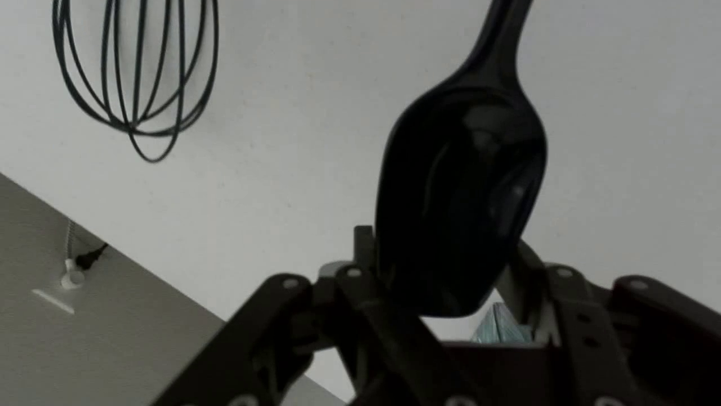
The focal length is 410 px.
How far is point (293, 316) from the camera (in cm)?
10.7
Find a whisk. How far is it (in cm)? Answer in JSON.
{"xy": [126, 123], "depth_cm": 22.0}
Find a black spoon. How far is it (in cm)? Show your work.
Position in the image: (464, 159)
Edges: (389, 138), (543, 171)
Apparent span = √((543 − 389)² + (171 − 138)²) = 157 px
Actual span ≈ 4.8 cm
Depth = focal length × actual span / apparent span = 410 × 4.8 / 157 = 12.5 cm
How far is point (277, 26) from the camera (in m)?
0.190
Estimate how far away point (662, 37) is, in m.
0.191
